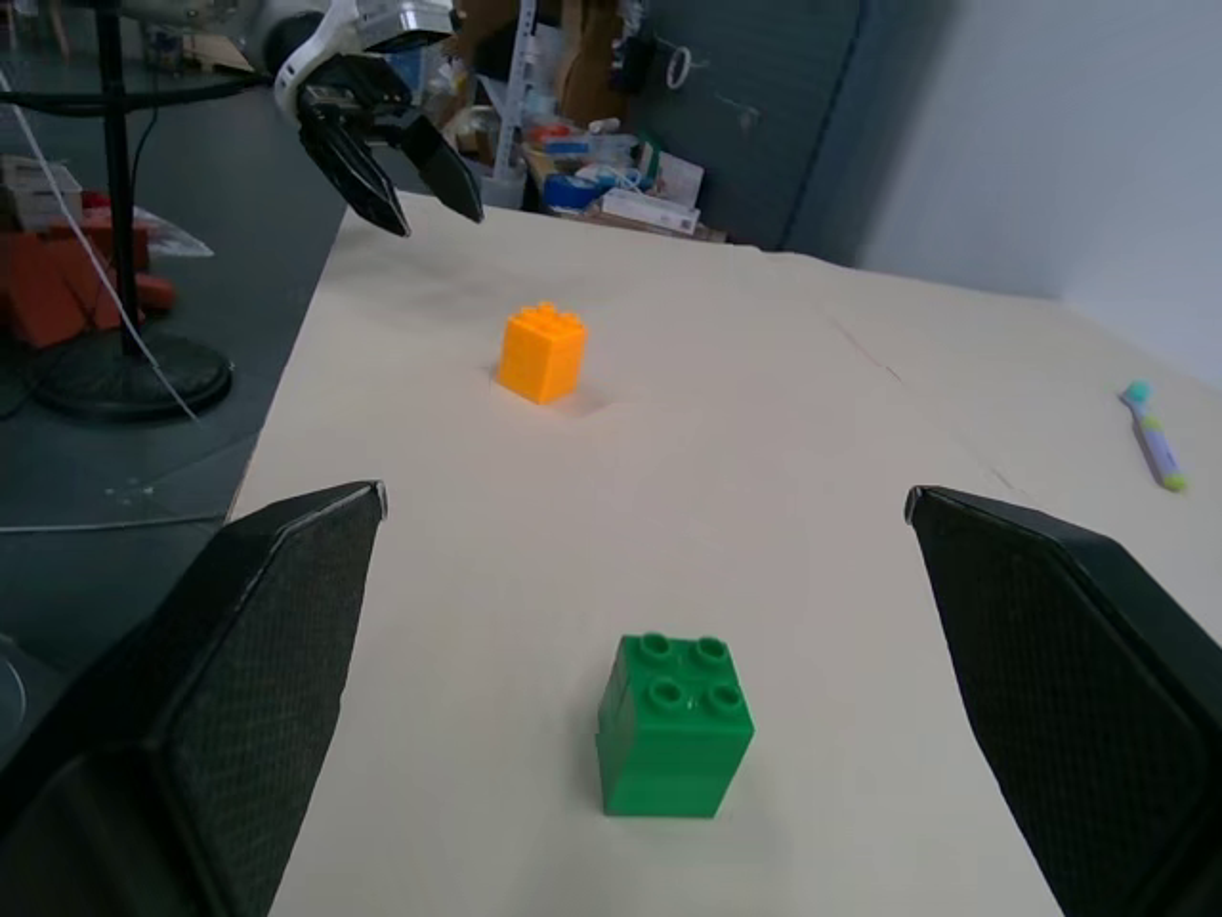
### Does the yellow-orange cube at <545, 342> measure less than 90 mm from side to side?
yes

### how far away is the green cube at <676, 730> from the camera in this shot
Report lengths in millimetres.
Maybe 181 mm.

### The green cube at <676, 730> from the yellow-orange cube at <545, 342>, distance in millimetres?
Around 223 mm, point to point.

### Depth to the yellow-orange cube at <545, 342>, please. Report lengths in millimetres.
It's 363 mm away.

